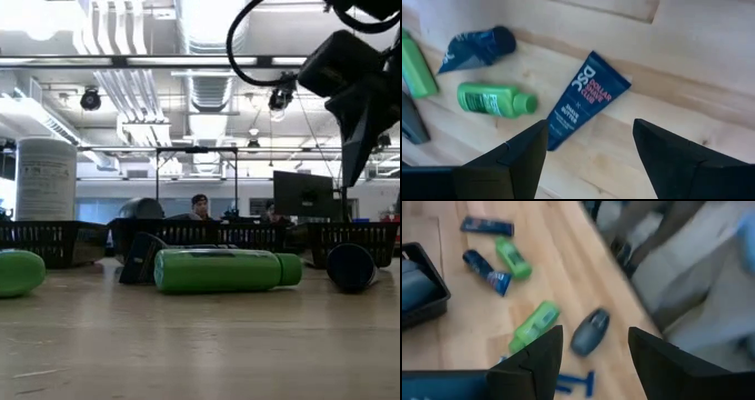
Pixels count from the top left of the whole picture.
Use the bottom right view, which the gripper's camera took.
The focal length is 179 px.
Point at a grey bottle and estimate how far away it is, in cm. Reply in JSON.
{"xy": [589, 331], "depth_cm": 27.2}
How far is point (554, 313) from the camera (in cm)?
26.5
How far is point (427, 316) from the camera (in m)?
0.223
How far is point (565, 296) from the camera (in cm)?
30.7
